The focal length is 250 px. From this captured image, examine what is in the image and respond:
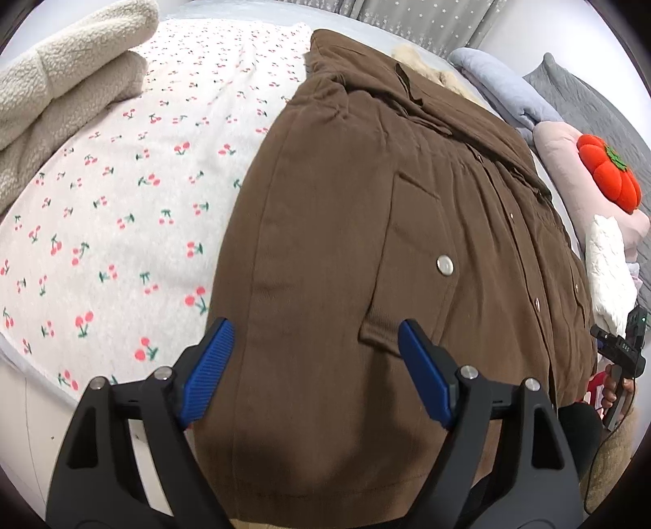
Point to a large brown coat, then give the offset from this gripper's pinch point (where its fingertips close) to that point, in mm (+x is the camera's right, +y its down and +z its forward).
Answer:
(366, 228), offset (33, -55, 28)

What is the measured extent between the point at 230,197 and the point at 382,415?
15.9 centimetres

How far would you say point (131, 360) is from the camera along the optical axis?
9.9 cm

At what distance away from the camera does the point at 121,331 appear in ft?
0.335

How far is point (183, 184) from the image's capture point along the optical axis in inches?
5.73

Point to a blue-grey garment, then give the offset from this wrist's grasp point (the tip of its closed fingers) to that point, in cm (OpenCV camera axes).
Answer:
[496, 90], offset (77.4, -76.2, 52.3)

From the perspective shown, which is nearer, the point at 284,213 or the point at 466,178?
the point at 284,213

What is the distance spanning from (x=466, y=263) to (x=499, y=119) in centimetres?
48.4

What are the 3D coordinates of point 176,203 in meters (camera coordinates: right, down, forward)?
(-0.090, -0.036, 0.139)

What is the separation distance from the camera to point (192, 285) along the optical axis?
12.4 cm

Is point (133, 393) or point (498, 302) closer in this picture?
point (133, 393)

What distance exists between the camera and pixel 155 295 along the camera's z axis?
4.53 inches

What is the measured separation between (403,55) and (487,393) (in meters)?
0.563

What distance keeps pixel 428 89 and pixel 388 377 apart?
16.32 inches

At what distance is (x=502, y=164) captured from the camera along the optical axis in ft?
0.979

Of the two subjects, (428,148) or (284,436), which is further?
(428,148)

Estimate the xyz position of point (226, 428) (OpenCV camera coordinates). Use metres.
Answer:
(-0.042, 0.079, 0.091)

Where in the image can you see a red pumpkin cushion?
[608,179]

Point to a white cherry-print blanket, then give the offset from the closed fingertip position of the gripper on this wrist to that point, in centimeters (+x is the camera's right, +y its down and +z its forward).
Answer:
(122, 195), offset (-13.4, -7.9, 0.0)

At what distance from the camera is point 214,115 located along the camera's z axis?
18.4 cm

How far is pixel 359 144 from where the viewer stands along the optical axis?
0.187 meters
